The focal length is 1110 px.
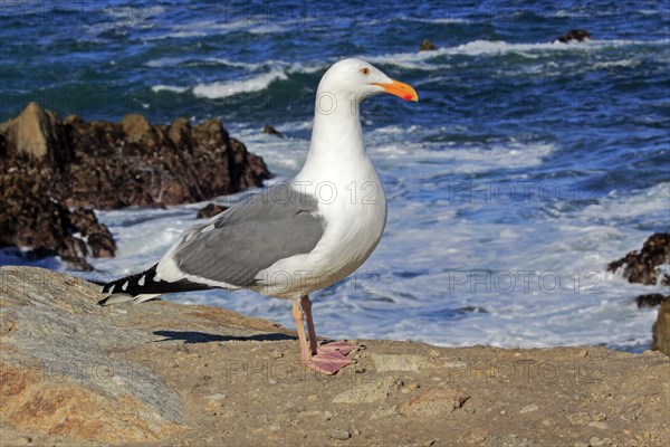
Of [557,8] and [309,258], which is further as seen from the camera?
[557,8]

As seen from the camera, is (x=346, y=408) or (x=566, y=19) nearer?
(x=346, y=408)

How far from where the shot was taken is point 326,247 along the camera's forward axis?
5.96 metres

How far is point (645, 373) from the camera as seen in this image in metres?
5.84

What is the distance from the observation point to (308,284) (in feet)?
20.4

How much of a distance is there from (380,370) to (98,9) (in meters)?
38.7

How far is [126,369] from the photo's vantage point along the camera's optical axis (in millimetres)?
5977

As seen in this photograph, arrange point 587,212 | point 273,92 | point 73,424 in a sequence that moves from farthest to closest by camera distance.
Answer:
point 273,92, point 587,212, point 73,424

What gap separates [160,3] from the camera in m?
44.7

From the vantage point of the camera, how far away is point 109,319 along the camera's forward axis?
7238 mm

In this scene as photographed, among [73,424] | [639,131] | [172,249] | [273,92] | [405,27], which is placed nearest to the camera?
[73,424]

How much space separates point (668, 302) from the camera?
32.1 feet

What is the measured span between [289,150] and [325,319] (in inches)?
368

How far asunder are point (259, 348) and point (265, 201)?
0.94 meters

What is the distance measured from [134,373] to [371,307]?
23.0 feet

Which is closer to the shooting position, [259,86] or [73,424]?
[73,424]

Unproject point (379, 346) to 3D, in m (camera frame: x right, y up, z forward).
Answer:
(0.27, -0.77, 6.86)

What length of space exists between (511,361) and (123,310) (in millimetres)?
2727

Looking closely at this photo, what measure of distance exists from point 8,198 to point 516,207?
7.30 metres

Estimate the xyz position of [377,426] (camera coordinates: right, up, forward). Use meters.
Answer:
(0.21, -0.98, 5.34)

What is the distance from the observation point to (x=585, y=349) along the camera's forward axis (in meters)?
6.79

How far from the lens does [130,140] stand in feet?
58.1

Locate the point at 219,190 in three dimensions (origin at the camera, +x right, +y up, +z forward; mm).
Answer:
(-1859, 530, 17781)
